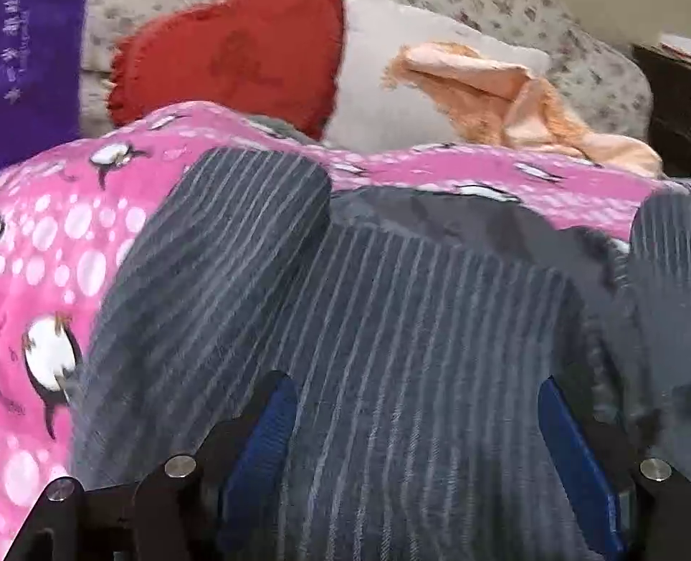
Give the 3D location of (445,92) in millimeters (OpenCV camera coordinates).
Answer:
(147, -291, 626)

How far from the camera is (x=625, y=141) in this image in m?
0.593

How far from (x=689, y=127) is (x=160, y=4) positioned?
4.241ft

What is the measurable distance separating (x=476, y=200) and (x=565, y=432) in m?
0.190

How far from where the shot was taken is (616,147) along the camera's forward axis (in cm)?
58.7

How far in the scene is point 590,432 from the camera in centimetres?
7.7

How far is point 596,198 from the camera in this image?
362 mm

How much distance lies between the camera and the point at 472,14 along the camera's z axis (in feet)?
2.408

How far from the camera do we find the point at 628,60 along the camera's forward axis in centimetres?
83.0

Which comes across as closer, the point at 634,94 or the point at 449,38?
the point at 449,38

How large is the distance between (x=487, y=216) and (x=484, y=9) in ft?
2.395

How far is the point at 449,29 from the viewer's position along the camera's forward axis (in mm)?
662

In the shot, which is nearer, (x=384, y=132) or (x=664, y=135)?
(x=384, y=132)

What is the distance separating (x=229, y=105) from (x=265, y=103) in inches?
2.25

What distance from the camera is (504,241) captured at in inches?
8.99

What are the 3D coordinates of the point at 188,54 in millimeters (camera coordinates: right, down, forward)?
(-262, -351, 604)

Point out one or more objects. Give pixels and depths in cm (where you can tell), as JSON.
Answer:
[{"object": "red cushion", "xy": [235, 49], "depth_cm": 61.9}, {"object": "white pillow", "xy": [385, 71], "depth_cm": 63.4}, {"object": "orange cloth", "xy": [514, 101], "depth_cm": 58.5}, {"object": "large grey striped garment", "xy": [393, 350]}]

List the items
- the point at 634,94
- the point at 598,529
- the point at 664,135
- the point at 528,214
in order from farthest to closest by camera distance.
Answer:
1. the point at 664,135
2. the point at 634,94
3. the point at 528,214
4. the point at 598,529
